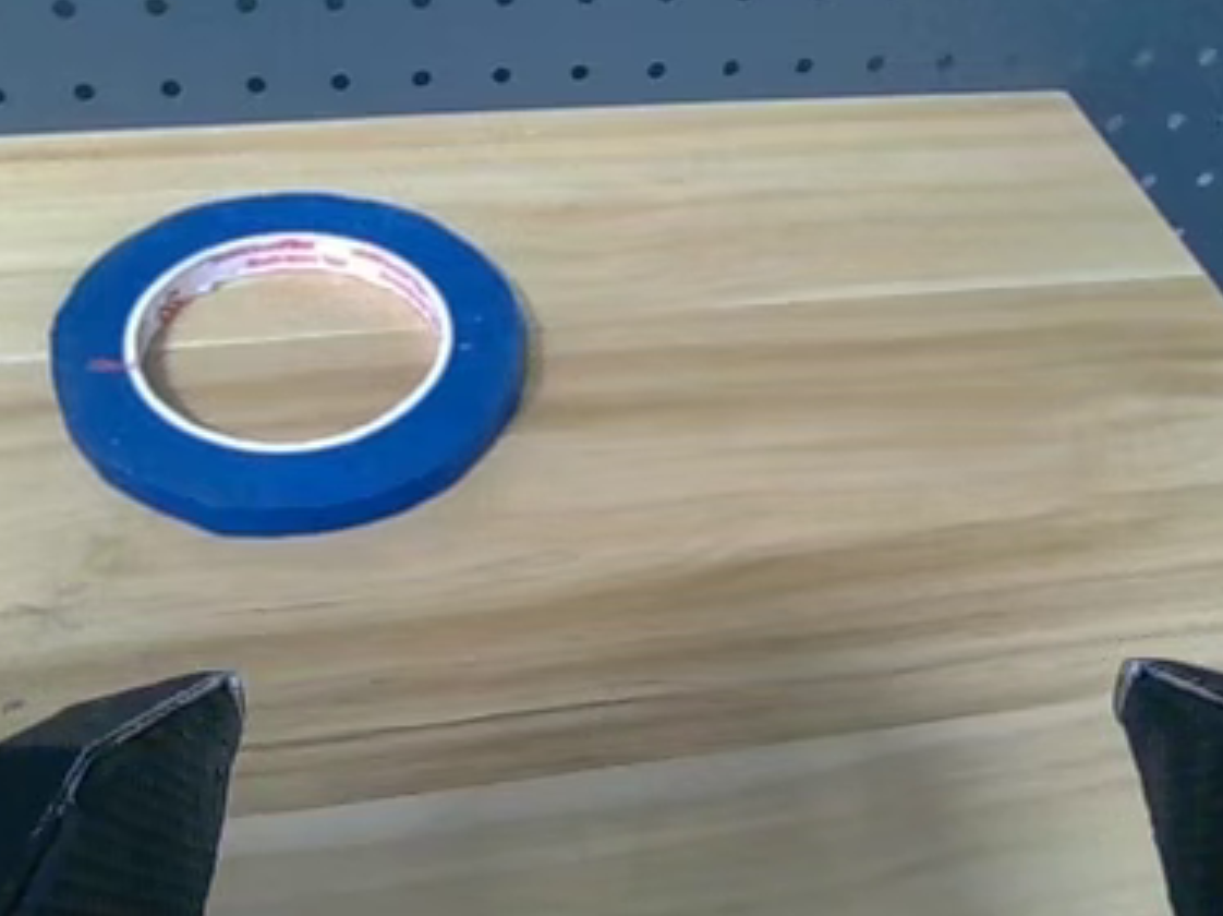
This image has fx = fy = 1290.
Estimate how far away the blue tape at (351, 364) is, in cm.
29.9
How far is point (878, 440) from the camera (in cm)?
31.3
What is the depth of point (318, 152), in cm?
37.3
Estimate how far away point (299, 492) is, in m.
0.279
